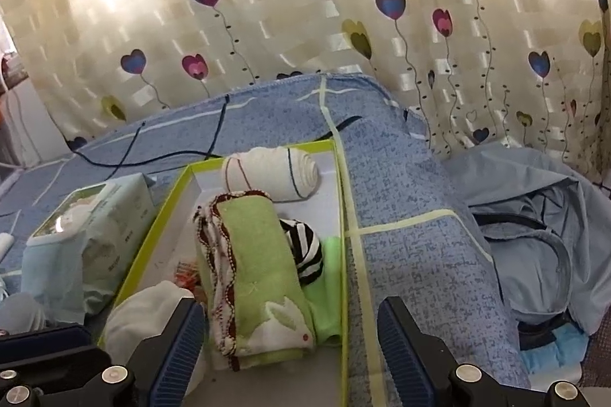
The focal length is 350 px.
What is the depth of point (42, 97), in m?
0.566
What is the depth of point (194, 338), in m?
0.105
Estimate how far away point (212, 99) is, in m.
0.570
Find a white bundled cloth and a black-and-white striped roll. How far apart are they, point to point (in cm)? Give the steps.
White bundled cloth: pixel (144, 322), depth ≈ 16.8 cm
Black-and-white striped roll: pixel (307, 253), depth ≈ 22.3 cm
Offset across the image ≈ 9.4 cm
Depth offset = 22.3 − 16.8 = 5.5 cm
Distance = √(offset across the image² + depth offset²) = √(9.4² + 5.5²) = 10.9 cm
